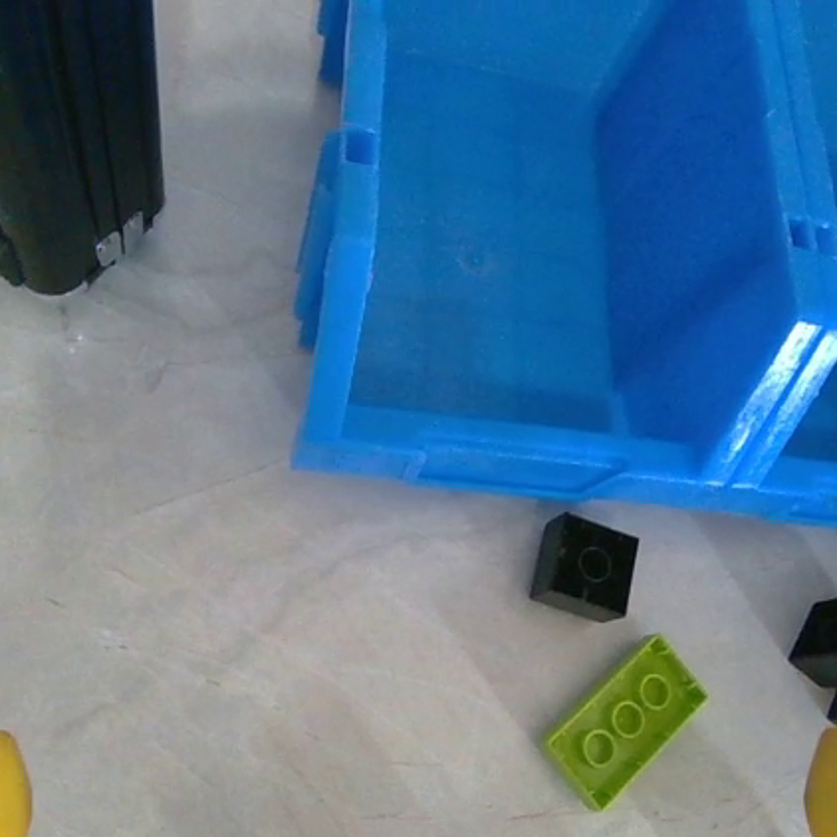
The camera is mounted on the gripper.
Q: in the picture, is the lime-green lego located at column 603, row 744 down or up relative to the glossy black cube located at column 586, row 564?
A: down
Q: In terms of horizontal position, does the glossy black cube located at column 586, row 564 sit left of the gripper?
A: no
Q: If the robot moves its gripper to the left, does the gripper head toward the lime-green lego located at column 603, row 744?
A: no
